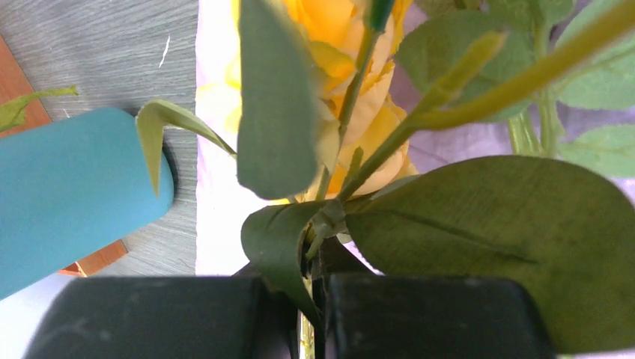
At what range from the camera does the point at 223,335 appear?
0.031 metres

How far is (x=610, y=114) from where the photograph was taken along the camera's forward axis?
4.14 inches

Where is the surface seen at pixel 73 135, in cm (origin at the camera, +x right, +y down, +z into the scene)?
(-15.6, -3.1, 20.8)

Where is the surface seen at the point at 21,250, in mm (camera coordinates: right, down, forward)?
(-165, 38, 181)

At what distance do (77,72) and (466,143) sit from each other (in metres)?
0.308

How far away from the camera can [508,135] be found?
0.122m

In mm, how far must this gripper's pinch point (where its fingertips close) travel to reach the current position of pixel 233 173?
87

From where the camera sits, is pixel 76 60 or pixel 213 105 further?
pixel 76 60

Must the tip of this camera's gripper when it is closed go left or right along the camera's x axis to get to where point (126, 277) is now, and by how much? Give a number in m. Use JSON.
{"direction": "left", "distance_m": 0.017}

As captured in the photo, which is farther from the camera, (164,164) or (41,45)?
(41,45)

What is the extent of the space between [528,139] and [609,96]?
0.082ft

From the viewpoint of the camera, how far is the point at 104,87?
0.846 feet

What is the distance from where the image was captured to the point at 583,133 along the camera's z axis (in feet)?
0.363

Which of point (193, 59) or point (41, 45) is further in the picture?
point (41, 45)

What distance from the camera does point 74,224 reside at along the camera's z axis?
20.0cm

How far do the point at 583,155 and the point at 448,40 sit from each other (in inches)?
2.48

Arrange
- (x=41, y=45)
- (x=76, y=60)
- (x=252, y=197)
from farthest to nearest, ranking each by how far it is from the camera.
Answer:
1. (x=41, y=45)
2. (x=76, y=60)
3. (x=252, y=197)

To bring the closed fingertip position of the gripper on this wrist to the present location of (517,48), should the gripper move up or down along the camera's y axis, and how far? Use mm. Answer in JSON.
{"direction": "up", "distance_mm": 61}

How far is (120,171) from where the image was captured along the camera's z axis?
8.51 inches

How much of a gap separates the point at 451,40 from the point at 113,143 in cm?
21.4

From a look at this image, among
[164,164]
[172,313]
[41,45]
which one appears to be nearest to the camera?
[172,313]

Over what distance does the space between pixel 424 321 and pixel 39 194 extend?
0.227 m

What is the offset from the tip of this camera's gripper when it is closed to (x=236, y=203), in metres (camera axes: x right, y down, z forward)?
(-0.051, -0.004, 0.077)

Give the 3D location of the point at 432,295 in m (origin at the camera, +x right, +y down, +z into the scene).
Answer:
(0.012, 0.011, 0.033)

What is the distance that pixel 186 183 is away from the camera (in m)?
0.252

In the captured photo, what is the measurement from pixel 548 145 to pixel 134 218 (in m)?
0.253

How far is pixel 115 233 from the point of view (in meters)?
0.233
